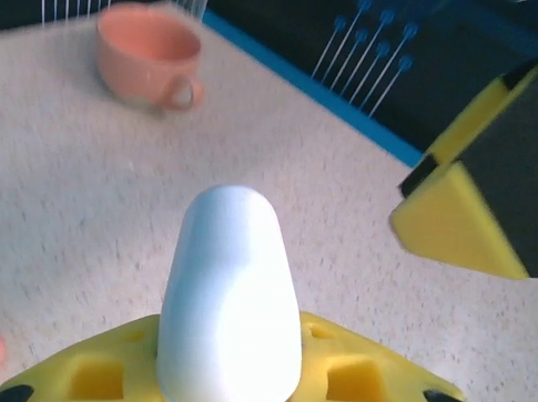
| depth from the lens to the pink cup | 16.7 inches |
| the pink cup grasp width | 4.2 inches |
